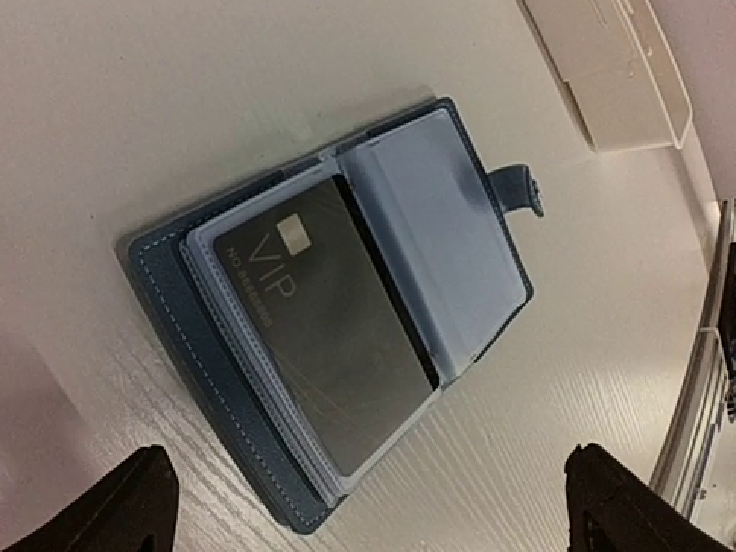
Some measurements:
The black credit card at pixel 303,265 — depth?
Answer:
The distance from the camera to the black credit card at pixel 303,265 is 15.4 centimetres.
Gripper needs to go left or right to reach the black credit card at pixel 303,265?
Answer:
The side of the gripper that the black credit card at pixel 303,265 is on is the left.
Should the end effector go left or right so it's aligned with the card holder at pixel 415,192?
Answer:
With respect to the fingers, the card holder at pixel 415,192 is located on the right.
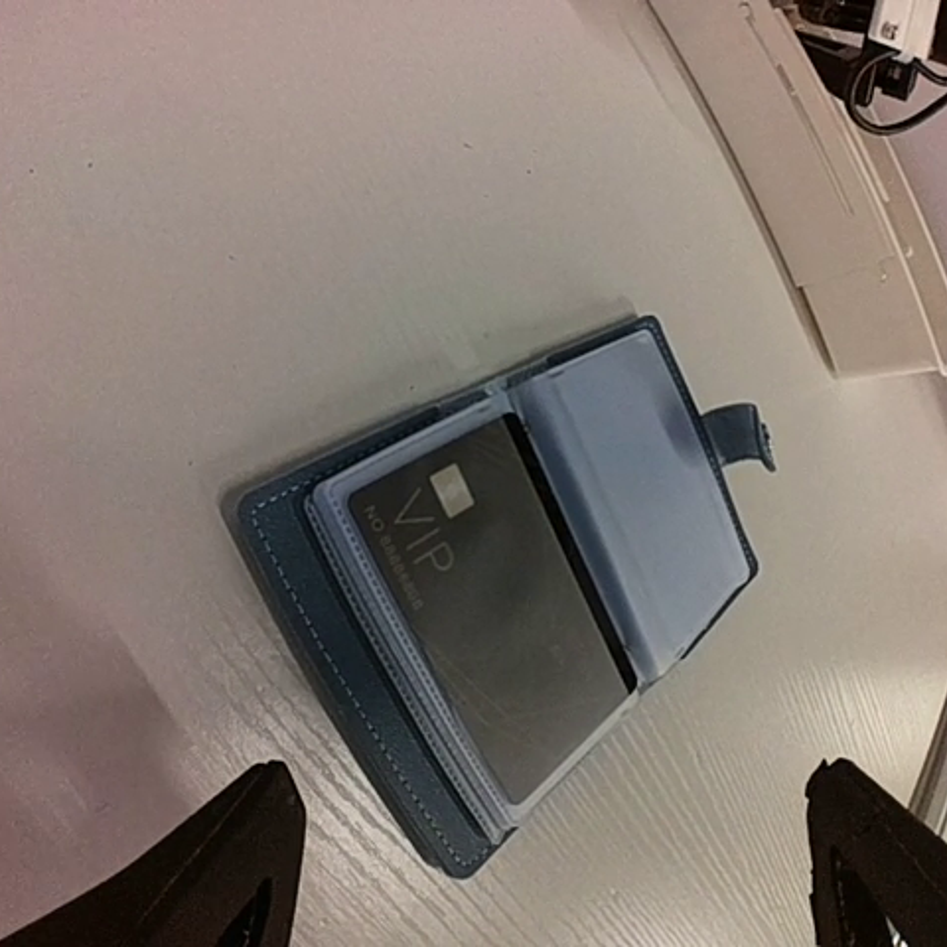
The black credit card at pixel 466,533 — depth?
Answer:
The distance from the camera to the black credit card at pixel 466,533 is 15.5 centimetres.
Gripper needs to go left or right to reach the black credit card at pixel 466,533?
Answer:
The side of the gripper that the black credit card at pixel 466,533 is on is the left.
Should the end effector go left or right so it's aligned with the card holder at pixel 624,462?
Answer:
With respect to the fingers, the card holder at pixel 624,462 is located on the right.
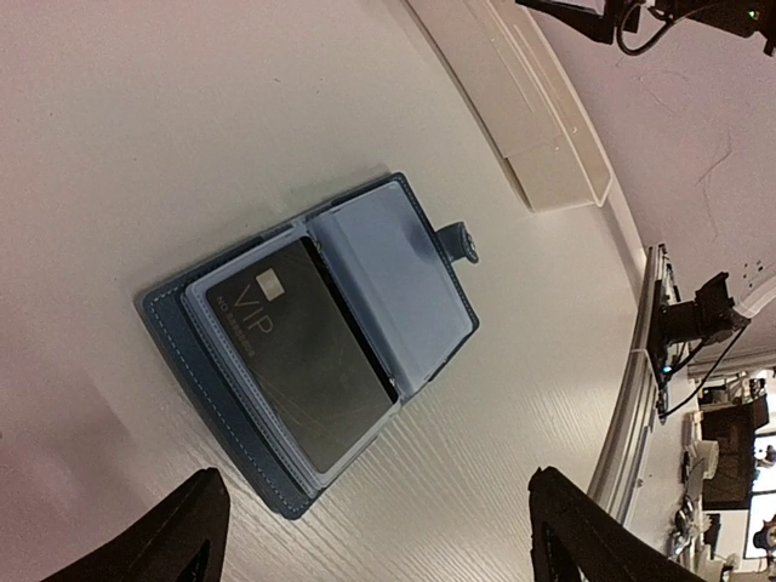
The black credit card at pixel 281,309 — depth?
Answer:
The distance from the camera to the black credit card at pixel 281,309 is 15.8 centimetres.
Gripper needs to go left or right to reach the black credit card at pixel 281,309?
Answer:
The side of the gripper that the black credit card at pixel 281,309 is on is the left.
